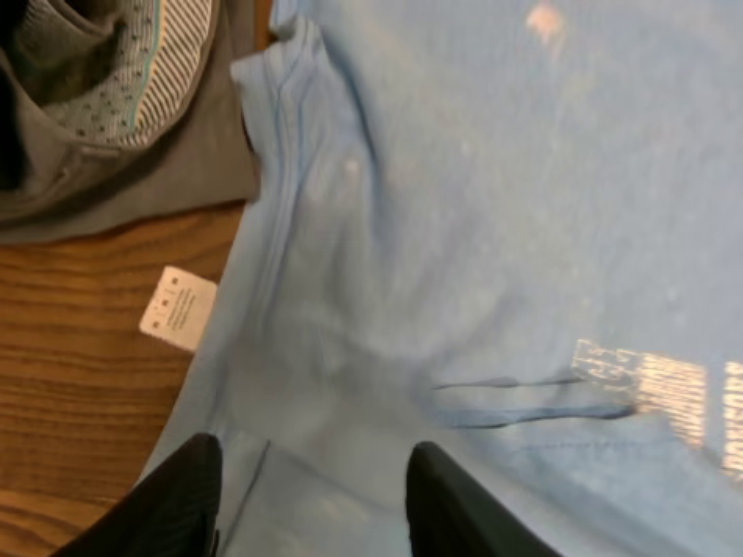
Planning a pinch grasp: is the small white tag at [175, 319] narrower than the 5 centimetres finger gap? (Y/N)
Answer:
Y.
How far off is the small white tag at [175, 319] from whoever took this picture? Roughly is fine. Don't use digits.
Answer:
Nineteen centimetres.
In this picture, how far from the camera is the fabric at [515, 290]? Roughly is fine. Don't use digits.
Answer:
Nineteen centimetres.
